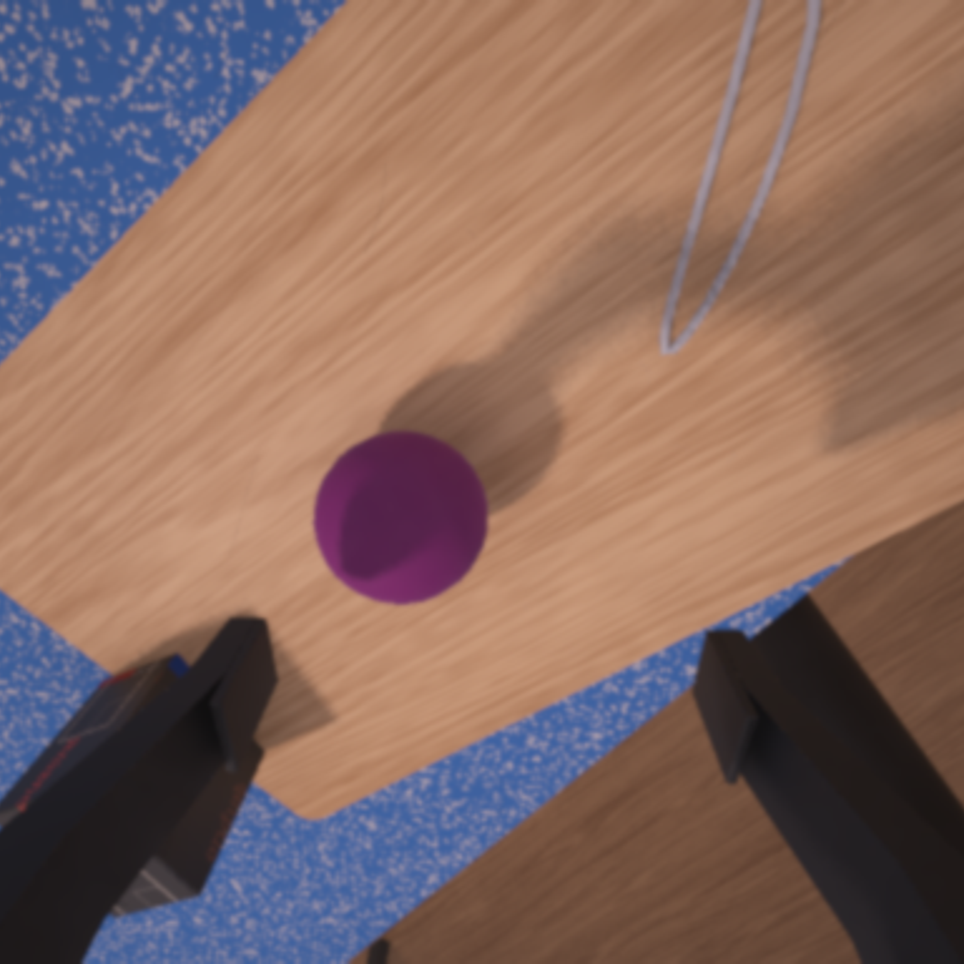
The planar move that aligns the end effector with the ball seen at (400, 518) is 2.5 centimeters left and 2.4 centimeters up.
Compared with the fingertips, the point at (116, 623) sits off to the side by 16.4 centimeters left.
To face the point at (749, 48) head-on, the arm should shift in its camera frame up.
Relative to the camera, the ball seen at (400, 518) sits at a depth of 16.4 centimeters.
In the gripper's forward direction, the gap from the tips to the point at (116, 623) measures 8.5 centimeters.
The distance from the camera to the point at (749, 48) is 15.7 centimeters.
